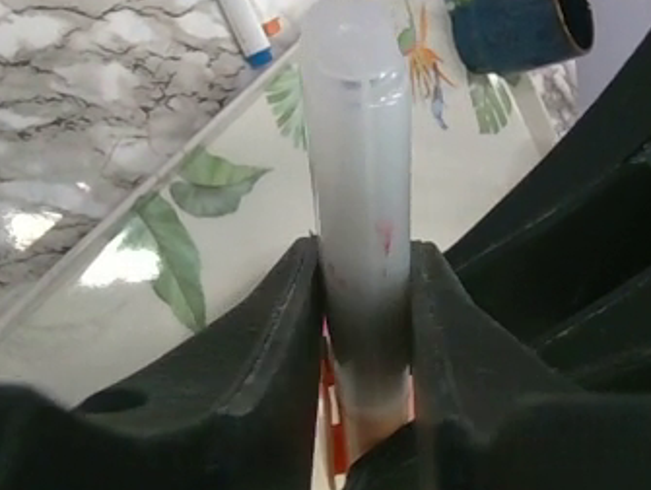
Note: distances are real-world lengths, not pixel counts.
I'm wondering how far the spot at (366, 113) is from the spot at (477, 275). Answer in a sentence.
My estimate is 7.8 cm.
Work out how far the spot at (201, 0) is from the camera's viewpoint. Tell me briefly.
Approximately 34.9 cm.
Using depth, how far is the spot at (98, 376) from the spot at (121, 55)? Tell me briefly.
Estimated: 12.7 cm.
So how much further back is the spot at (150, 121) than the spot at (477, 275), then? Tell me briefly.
Looks like 15.8 cm.
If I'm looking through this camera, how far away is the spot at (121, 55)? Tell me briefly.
Around 31.5 cm.
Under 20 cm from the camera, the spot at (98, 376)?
no
